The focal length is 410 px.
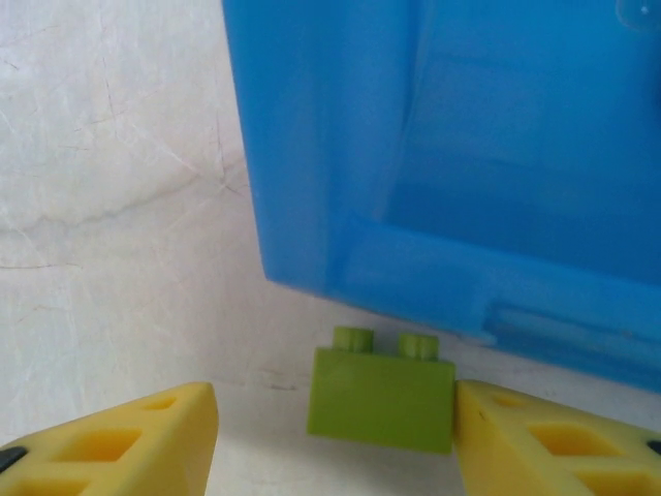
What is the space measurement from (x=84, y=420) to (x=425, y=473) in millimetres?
88

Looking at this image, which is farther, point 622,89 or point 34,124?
point 34,124

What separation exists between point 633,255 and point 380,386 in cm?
8.3

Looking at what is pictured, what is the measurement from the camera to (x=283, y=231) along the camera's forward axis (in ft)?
0.203

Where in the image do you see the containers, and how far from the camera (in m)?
(434, 155), 0.127 m

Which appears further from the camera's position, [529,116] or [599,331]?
[529,116]

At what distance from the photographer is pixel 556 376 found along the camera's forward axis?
0.112 metres

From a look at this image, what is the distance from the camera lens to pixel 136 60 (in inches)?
6.10

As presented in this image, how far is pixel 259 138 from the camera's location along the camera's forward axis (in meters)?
0.050

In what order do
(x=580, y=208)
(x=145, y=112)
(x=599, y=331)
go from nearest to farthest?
(x=599, y=331)
(x=580, y=208)
(x=145, y=112)

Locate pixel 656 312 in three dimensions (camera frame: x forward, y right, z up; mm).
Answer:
(62, 51, -10)

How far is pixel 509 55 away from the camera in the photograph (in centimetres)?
12.9

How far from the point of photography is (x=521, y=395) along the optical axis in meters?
0.080

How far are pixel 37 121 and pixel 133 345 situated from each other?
0.098 m

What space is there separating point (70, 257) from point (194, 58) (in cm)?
8.6

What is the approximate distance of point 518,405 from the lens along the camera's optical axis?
7.6 cm

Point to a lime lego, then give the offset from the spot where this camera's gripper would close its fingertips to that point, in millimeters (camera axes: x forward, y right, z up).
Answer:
[379,398], offset (-4, 10, 3)

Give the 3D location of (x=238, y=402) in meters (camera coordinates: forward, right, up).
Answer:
(0.124, -0.027, -0.047)

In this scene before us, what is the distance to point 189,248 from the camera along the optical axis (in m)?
0.136
